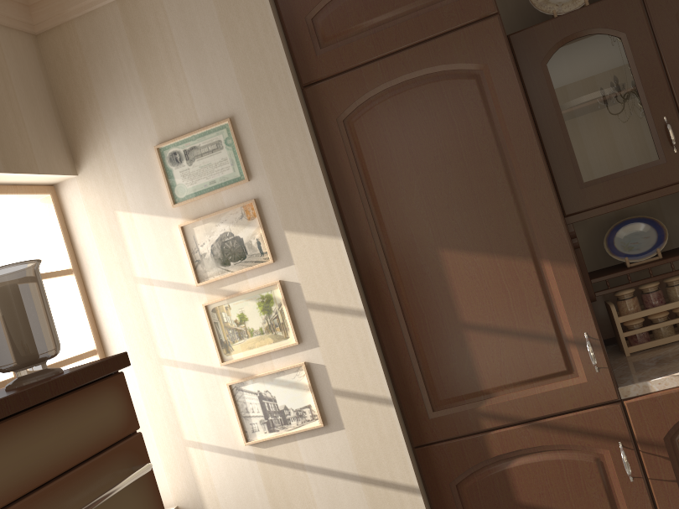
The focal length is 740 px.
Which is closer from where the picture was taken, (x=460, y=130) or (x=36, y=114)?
(x=460, y=130)

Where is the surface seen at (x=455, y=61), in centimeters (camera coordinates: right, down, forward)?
(33, -54, 207)

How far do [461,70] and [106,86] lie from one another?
111cm

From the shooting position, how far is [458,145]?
209cm

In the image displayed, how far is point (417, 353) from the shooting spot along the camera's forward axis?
85.8 inches

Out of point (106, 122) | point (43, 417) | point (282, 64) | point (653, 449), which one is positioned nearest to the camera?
point (43, 417)

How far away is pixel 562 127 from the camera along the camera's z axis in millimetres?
2289

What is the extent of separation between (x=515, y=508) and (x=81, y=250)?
61.0 inches

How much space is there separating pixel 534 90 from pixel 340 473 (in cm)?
131

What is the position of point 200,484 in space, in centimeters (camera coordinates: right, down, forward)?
(-44, 72, 236)

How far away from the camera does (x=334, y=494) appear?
7.35ft

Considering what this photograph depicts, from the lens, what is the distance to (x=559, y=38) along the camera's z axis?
2.27 meters

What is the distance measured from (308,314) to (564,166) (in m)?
0.92

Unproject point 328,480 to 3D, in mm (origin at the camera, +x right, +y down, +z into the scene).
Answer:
(-33, 677, 2242)

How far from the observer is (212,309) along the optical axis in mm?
2299

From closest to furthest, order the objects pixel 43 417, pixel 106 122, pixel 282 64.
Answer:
pixel 43 417
pixel 282 64
pixel 106 122

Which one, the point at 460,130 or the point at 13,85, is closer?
the point at 460,130

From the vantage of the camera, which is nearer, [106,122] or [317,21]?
[317,21]

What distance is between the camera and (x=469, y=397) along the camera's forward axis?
2.15 meters

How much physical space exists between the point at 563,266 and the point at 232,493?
1222 millimetres

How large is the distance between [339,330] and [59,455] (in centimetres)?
104

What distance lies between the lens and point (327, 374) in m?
2.22

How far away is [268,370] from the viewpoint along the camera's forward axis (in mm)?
2266
